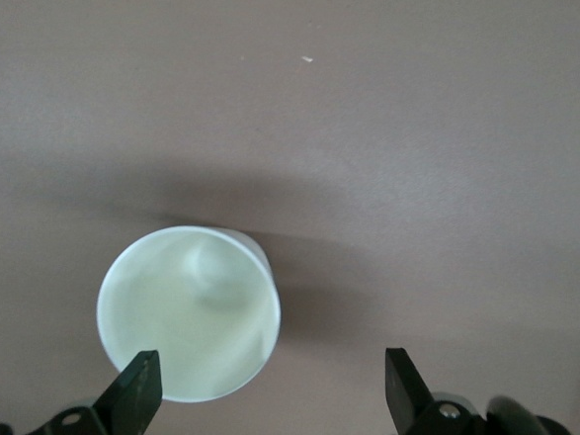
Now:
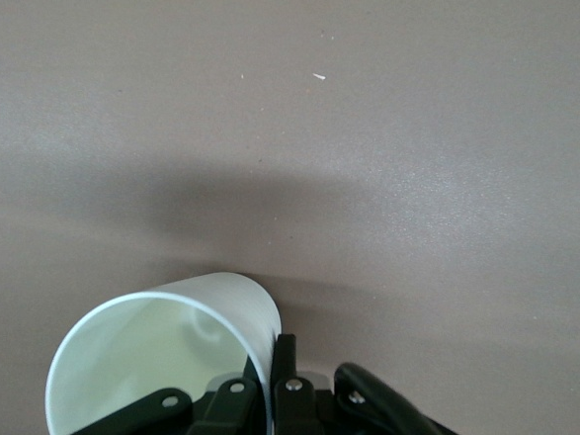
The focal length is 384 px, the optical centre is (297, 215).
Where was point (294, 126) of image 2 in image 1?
[286, 101]
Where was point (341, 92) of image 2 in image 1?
[325, 73]
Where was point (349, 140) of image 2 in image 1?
[332, 114]
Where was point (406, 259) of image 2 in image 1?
[378, 214]
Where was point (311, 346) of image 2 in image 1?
[299, 287]
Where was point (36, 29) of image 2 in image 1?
[60, 12]
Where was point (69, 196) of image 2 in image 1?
[90, 159]
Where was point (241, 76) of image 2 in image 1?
[241, 58]
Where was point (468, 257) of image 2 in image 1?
[429, 212]
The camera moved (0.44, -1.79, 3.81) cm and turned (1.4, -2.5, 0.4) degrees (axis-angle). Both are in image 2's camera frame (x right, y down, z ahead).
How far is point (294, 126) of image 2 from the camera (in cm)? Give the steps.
In image 1: (286, 101)
Lens distortion: small
With the camera's turn undone = (286, 101) rotated by (-1.4, 2.5, -0.4) degrees = (302, 111)
Shift in y = 111 - 126 = -15 px
Pixels from centre = 111 - 215 = -104 px
Depth = (focal length * move down - pixels from centre * move ahead) / shift = (384 * (-1.79) - (-104) * 3.81) / (-15) = (-687.36 - (-396.24)) / (-15) = -291.12 / (-15) = 19.4 cm
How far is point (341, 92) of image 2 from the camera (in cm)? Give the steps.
In image 1: (325, 73)
Lens distortion: small
With the camera's turn undone = (325, 73) rotated by (-1.4, 2.5, -0.4) degrees = (341, 83)
Shift in y = 83 - 92 = -9 px, too small to triangulate
Depth ≈ 19.6 cm
